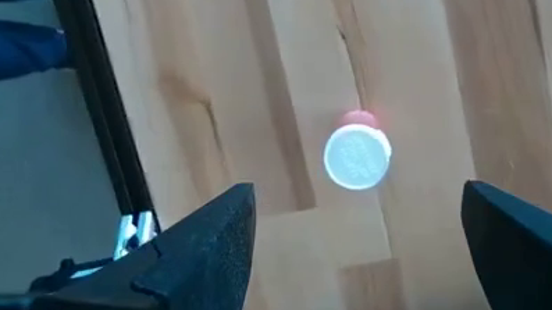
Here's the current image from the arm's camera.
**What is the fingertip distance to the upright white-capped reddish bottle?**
7.3 centimeters.

